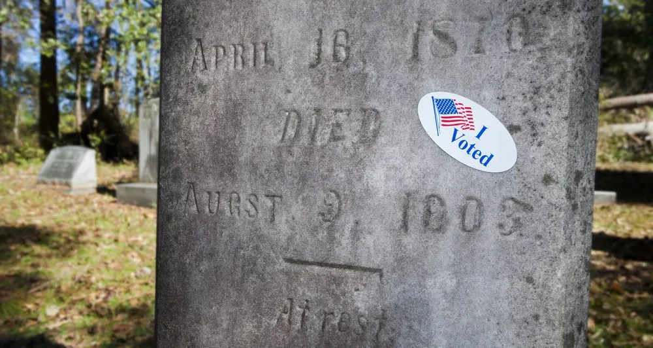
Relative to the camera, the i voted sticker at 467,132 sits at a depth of 0.308 meters.
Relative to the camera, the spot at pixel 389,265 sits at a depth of 0.322 meters.
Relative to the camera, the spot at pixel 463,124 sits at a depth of 0.308 meters.
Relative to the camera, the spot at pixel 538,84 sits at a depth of 0.294 meters.
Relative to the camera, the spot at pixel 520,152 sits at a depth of 0.297 meters.
